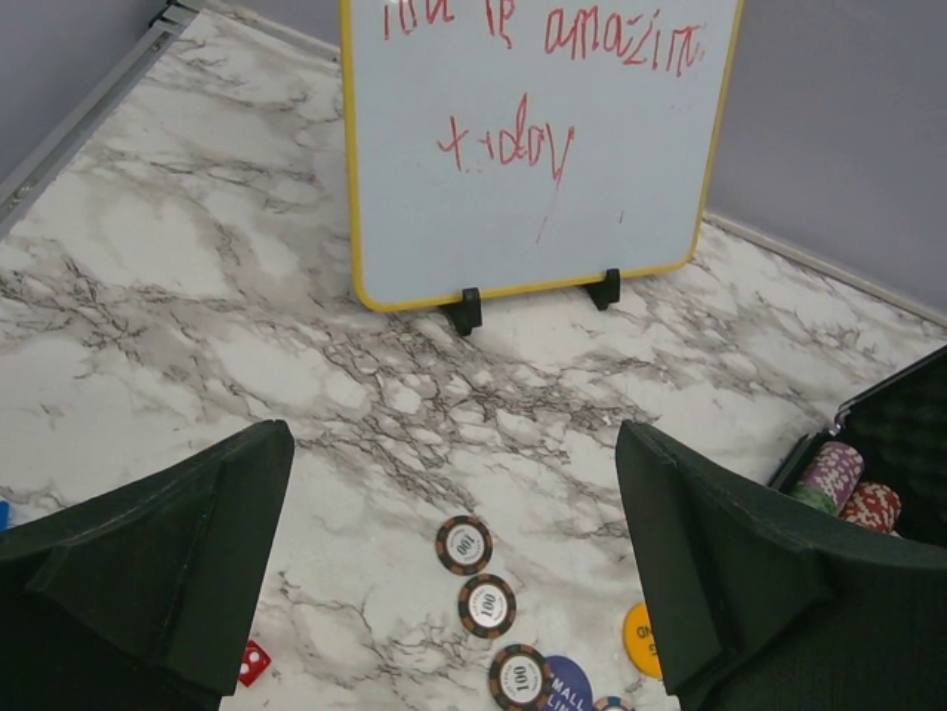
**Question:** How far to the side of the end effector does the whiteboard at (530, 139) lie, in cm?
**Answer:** right 4.7

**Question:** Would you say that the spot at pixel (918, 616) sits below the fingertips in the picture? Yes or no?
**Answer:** yes

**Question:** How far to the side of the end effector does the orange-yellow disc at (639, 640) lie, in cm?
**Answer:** right 12.0

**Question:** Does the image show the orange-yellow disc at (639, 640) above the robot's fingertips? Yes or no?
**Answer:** no

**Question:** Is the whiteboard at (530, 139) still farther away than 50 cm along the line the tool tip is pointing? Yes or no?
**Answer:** no

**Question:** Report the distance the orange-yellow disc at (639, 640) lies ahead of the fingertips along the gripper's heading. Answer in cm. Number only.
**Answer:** 2.8

